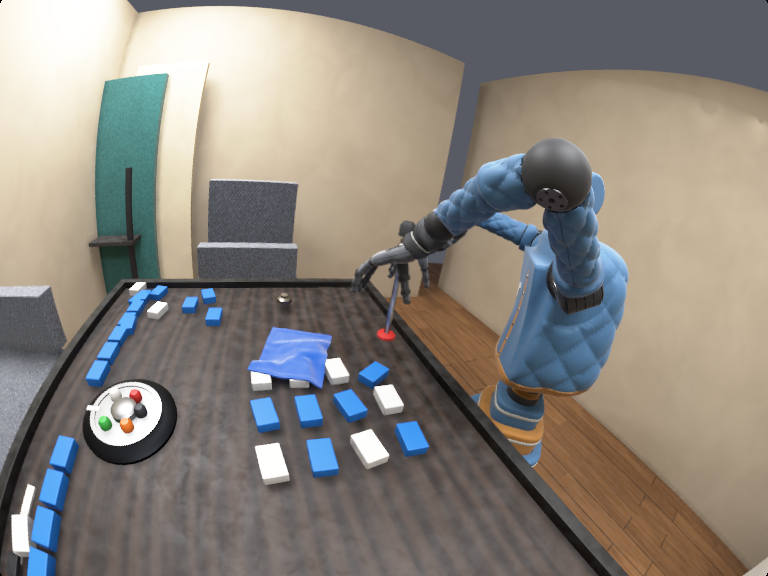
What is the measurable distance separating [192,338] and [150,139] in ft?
5.707

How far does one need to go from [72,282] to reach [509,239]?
2.576 m

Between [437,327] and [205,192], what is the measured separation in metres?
2.341

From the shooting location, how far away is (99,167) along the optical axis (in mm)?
1250

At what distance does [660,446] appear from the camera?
1075mm

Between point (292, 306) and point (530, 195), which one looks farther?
point (292, 306)

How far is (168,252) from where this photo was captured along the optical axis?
1.828m

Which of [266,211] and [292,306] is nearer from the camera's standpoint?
[292,306]

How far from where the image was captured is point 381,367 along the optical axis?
30.48 inches

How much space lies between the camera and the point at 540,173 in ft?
0.897

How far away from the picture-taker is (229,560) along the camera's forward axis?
0.839 feet

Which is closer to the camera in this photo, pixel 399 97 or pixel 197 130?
pixel 197 130

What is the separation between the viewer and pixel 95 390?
1.412 feet

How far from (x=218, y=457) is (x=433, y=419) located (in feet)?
1.638

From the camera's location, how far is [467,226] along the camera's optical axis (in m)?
0.471

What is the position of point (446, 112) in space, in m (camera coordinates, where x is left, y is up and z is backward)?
(-0.606, 1.700, -2.393)

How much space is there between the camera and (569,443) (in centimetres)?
140.4

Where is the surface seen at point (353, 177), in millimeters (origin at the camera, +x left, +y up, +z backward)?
(264, 958, -2366)

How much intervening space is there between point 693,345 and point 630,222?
0.931 meters

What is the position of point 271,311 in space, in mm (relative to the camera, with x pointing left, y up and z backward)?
(407, -85, -988)

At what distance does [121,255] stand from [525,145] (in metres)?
3.603

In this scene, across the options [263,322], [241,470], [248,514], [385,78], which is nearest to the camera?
[248,514]

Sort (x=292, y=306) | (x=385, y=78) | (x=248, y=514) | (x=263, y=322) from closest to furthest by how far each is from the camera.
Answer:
(x=248, y=514), (x=263, y=322), (x=292, y=306), (x=385, y=78)
